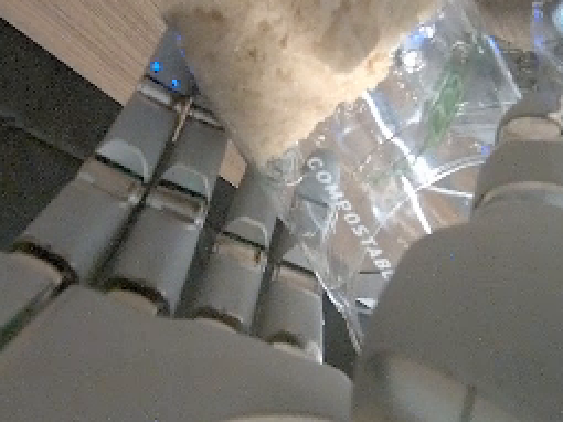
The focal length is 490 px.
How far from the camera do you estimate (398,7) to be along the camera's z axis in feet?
0.315

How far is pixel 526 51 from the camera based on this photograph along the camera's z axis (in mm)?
202

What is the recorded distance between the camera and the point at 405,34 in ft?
0.322

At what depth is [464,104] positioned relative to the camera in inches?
4.22

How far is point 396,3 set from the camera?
95mm

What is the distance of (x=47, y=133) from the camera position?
1.587 feet

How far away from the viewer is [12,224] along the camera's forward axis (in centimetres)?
44.8

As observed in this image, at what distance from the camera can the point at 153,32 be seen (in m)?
0.435
